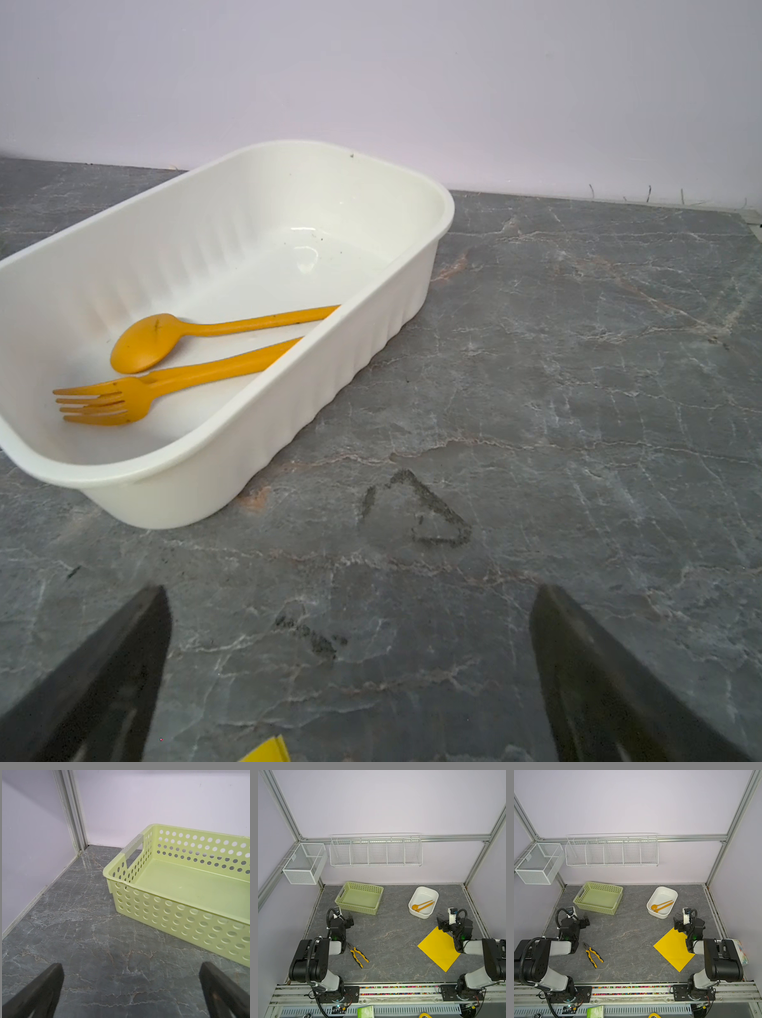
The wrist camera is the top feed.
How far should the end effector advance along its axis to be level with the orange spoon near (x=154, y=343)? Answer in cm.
about 16.4 cm
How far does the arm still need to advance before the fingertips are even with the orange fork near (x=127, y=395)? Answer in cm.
about 13.1 cm
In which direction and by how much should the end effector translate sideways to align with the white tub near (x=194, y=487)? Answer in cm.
5.5 cm left
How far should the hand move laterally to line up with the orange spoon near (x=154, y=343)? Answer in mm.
108 mm left
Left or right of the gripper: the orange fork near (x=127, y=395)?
left
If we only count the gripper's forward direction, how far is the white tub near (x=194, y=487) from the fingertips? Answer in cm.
about 6.2 cm
